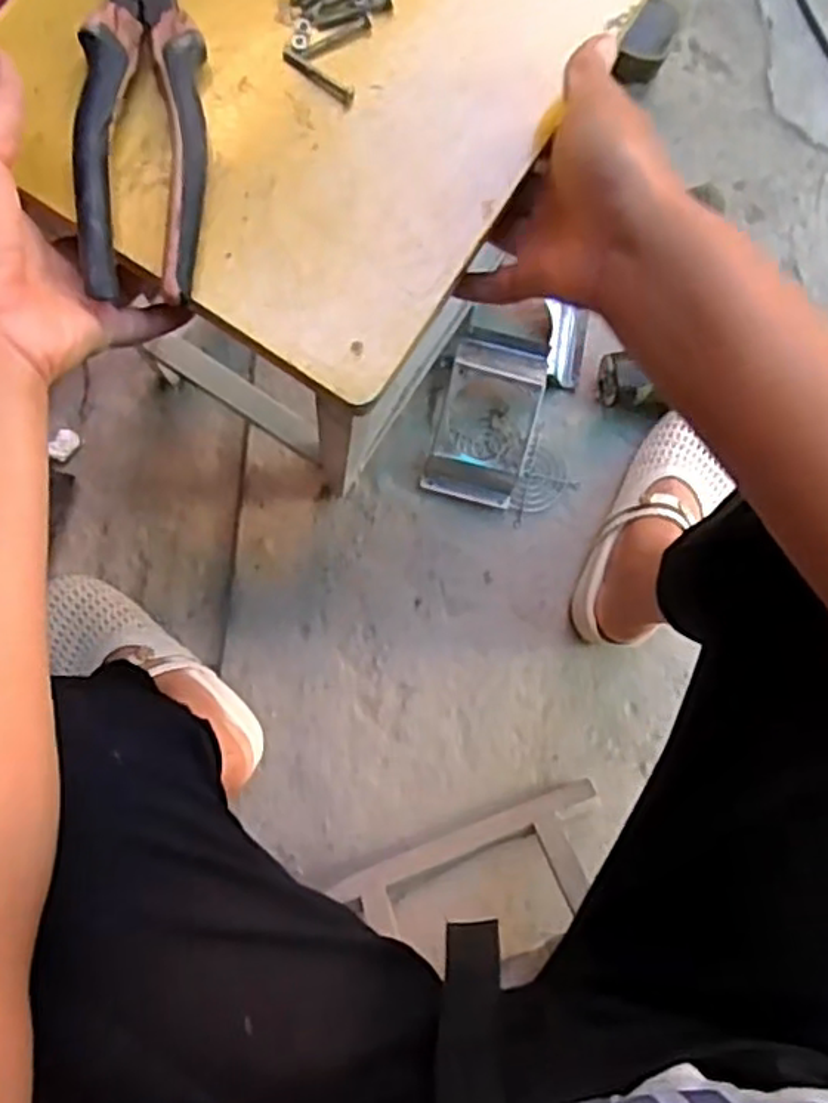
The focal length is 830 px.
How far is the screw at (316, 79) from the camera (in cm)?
38.3
